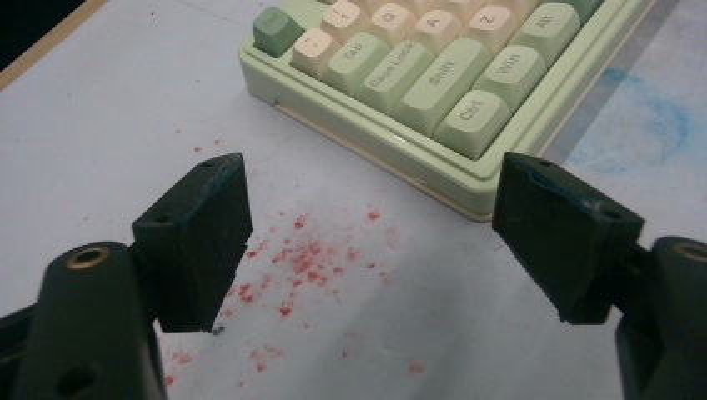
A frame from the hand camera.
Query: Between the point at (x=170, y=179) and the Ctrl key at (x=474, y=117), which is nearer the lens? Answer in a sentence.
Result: Looking at the Ctrl key at (x=474, y=117) and the point at (x=170, y=179), what sits nearer the lens is the Ctrl key at (x=474, y=117).
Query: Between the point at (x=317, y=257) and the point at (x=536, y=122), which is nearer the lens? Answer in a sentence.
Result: Looking at the point at (x=536, y=122) and the point at (x=317, y=257), what sits nearer the lens is the point at (x=536, y=122).
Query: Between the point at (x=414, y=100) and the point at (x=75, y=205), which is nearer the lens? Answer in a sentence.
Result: Looking at the point at (x=75, y=205) and the point at (x=414, y=100), what sits nearer the lens is the point at (x=414, y=100).
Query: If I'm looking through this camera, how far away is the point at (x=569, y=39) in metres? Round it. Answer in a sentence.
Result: As far as I can tell, the point at (x=569, y=39) is 0.13 meters from the camera.
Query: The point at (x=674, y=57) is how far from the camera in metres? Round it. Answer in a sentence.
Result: The point at (x=674, y=57) lies at roughly 0.14 meters from the camera.
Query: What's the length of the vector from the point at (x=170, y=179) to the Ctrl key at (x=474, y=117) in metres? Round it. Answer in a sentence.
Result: The Ctrl key at (x=474, y=117) lies at a distance from the point at (x=170, y=179) of about 0.15 meters.
